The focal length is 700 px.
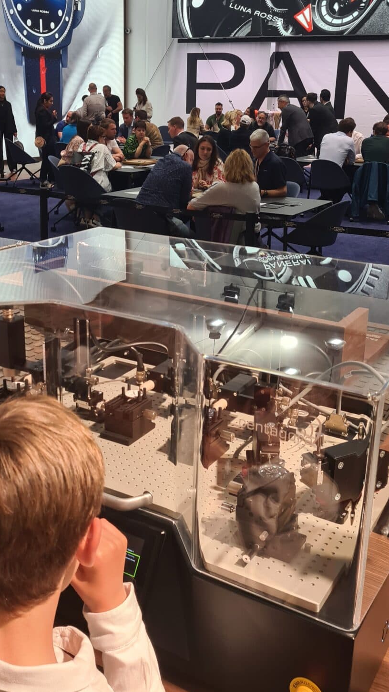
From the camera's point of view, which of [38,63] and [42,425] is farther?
[38,63]

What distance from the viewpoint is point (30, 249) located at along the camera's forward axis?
2.04 m

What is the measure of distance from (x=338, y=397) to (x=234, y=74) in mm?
12389

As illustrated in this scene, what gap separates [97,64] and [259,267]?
1194 centimetres

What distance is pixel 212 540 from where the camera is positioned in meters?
1.18

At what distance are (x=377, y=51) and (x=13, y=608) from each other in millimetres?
12099

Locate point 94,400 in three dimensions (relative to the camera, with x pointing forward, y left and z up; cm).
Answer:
(149, 21, -12)

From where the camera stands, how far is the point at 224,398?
1208 mm

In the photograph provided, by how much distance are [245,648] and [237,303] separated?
837 millimetres

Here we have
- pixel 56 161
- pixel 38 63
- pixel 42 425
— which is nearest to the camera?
pixel 42 425

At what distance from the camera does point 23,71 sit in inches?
434

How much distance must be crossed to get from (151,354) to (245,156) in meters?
3.67

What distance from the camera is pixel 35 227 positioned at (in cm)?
737

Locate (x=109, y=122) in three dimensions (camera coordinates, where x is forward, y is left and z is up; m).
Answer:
(7.59, 0.93, 2.45)

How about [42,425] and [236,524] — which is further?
[236,524]

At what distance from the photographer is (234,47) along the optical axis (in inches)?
483

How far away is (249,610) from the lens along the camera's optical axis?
1.08 m

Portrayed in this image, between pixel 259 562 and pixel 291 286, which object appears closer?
pixel 259 562

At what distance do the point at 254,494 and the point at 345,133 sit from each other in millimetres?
7327

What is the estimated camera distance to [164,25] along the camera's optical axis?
12955 millimetres

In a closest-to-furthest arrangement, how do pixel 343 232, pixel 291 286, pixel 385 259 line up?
pixel 291 286 < pixel 343 232 < pixel 385 259

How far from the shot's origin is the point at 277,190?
19.4 ft

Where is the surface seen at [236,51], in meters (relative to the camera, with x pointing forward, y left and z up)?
(12.27, -0.74, 5.19)
